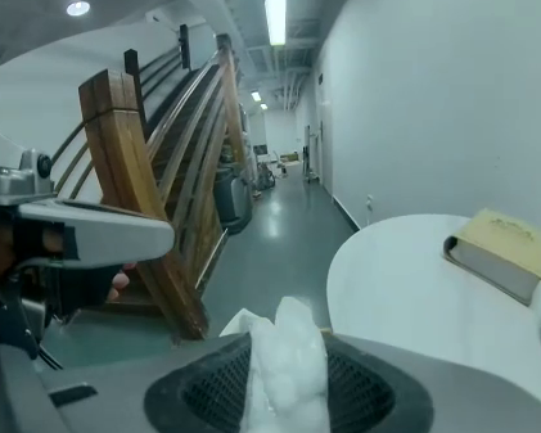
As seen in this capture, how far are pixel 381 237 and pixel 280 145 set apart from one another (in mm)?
4363

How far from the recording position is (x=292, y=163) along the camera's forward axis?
451.5 centimetres

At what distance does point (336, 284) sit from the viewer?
9.70 inches

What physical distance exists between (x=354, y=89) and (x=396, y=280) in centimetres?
184.3

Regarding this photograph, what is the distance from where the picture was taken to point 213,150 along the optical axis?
74.81 inches

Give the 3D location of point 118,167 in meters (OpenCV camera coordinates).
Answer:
(-0.531, -0.182, 0.598)

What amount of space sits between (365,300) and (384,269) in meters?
0.073

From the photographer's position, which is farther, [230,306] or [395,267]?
[230,306]

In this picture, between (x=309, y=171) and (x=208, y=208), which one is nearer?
(x=208, y=208)

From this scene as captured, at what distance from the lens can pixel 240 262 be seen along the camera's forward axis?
5.371ft

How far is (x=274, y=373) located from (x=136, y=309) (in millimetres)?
1418

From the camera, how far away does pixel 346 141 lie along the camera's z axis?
1.912 metres

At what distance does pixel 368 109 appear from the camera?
129.1 centimetres

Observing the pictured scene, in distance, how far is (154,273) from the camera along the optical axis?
2.511 ft

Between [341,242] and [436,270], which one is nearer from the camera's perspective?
[436,270]

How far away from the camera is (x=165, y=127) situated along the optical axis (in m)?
0.934

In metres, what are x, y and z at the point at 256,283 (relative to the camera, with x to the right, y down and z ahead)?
(-0.108, 0.486, 1.364)
